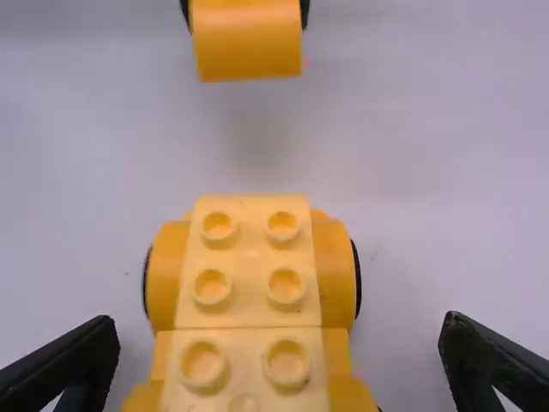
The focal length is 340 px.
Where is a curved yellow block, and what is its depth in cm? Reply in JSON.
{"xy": [246, 39], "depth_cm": 10.2}
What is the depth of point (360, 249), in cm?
13.3
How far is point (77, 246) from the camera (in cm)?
13.1
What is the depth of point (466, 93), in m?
0.20
